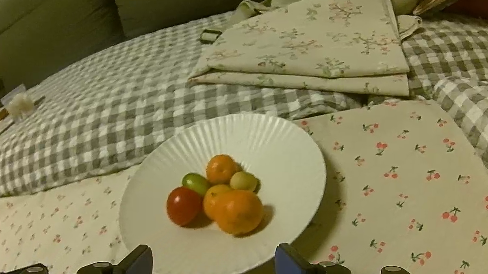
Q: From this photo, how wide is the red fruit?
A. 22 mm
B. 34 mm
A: B. 34 mm
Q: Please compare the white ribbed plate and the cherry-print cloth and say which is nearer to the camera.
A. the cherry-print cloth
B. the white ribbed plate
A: A. the cherry-print cloth
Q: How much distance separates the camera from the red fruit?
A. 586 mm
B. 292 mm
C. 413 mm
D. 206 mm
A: B. 292 mm
